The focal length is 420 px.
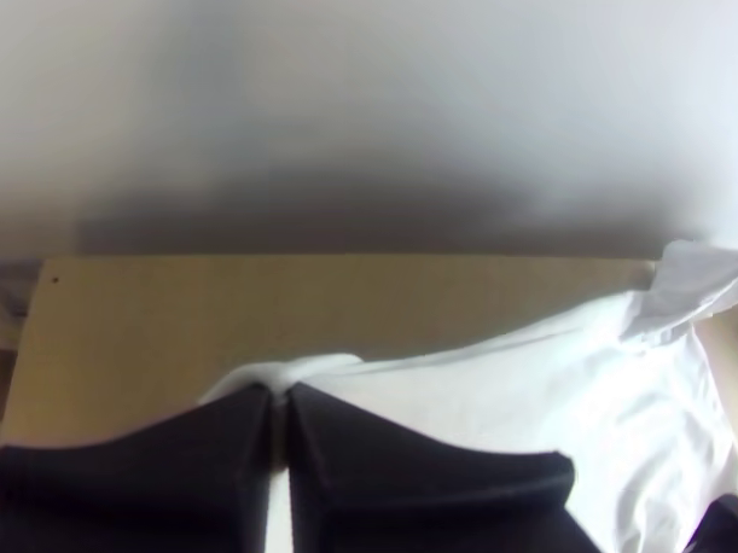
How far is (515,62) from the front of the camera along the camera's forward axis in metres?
0.362

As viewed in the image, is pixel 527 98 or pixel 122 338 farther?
pixel 527 98

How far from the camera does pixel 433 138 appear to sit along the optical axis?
0.438 metres

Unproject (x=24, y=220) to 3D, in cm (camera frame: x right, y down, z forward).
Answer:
(-49.4, -8.8, 45.1)

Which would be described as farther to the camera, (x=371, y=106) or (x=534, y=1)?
(x=371, y=106)

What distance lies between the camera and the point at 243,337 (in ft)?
1.113

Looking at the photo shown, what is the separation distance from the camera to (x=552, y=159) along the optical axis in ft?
1.563

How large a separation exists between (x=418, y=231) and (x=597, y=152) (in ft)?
0.897

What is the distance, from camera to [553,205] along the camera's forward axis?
54.7 cm

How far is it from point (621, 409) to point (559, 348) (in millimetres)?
103

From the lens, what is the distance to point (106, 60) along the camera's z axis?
0.299 meters

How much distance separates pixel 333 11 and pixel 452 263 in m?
0.259

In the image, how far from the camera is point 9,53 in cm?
25.2

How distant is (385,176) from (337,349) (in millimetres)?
227

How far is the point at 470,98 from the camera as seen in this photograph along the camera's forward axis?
397 mm

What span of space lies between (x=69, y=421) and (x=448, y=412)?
12.43 inches

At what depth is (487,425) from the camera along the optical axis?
310 millimetres

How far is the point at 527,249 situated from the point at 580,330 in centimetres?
28.6

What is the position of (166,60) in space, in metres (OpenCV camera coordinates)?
(-0.178, -0.205, 0.316)

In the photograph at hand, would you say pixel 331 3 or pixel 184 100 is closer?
pixel 331 3

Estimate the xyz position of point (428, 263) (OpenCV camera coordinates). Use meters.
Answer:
(0.058, -0.012, 0.405)
